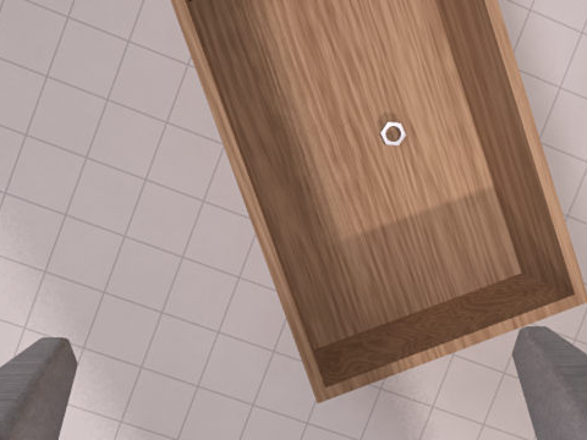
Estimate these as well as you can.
Can you estimate how far the bin at 368,207 is from the spot at 340,0?
Options: 0.021 m | 0.091 m | 0.188 m | 0.044 m
0.091 m

What depth would a depth sensor at the camera report for the nut at 399,130?
Options: 0.122 m | 0.555 m | 0.261 m | 0.057 m
0.261 m

Estimate the distance between the camera and the spot at 133,268.
Options: 0.267 m | 0.147 m | 0.080 m
0.267 m

dist the nut at 399,130 to the spot at 166,317?
Options: 0.283 m | 0.132 m | 0.062 m | 0.607 m
0.132 m

What depth would a depth sensor at the camera report for the bin at 368,207?
Options: 1.077 m | 0.266 m | 0.676 m | 0.424 m
0.266 m

Does the gap between the lens and the spot at 487,135 exceed 0.3 m?
Options: Yes | No
No

how far between the spot at 77,414 and the spot at 133,268
Options: 0.071 m | 0.136 m
0.071 m

